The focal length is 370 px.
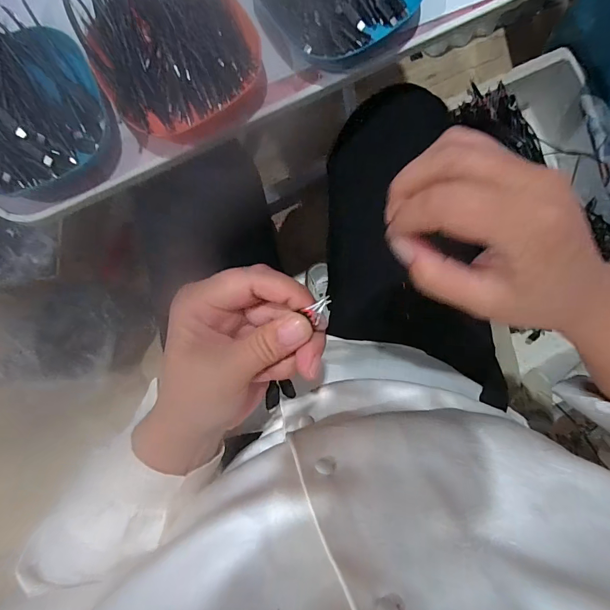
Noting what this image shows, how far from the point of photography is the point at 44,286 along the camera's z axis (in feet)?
2.090

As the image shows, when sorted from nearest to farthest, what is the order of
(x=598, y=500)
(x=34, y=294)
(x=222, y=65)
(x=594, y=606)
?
(x=594, y=606), (x=598, y=500), (x=222, y=65), (x=34, y=294)

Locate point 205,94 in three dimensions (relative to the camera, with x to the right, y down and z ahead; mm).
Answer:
(-88, -188, 339)

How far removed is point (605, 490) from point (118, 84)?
0.464 meters

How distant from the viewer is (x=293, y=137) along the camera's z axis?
0.843 meters

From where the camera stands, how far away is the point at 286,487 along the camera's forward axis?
0.674ft

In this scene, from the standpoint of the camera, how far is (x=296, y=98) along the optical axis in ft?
1.151

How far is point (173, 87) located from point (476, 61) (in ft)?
2.660

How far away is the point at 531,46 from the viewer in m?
0.844

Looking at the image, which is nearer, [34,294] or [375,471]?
[375,471]

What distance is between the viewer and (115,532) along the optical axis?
24.4 centimetres

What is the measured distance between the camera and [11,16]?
0.335m

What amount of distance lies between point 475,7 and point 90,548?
21.25 inches

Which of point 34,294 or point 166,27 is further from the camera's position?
point 34,294

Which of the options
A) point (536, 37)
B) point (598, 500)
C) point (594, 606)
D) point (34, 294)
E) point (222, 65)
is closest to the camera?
point (594, 606)

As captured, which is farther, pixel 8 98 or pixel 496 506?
pixel 8 98

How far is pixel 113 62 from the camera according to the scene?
338 millimetres

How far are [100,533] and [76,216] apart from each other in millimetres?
587

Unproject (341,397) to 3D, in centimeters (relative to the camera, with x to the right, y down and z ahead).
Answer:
(2.8, 7.0, 27.6)

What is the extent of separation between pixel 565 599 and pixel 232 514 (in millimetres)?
156

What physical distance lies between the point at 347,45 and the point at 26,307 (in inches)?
23.96

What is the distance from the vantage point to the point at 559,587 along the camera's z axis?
0.497 ft

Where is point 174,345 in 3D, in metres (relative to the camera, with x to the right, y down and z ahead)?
(-0.069, 0.022, 0.201)
